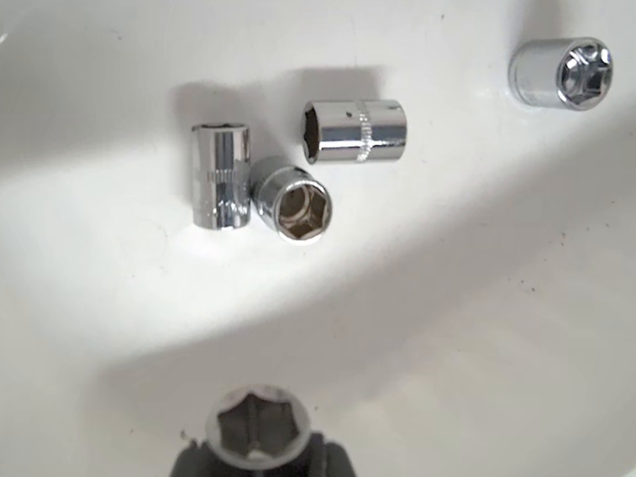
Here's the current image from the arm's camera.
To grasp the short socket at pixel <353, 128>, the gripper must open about 0.015 m.
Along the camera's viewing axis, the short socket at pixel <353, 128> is 0.151 m out.
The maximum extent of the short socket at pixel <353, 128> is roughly 0.028 m.
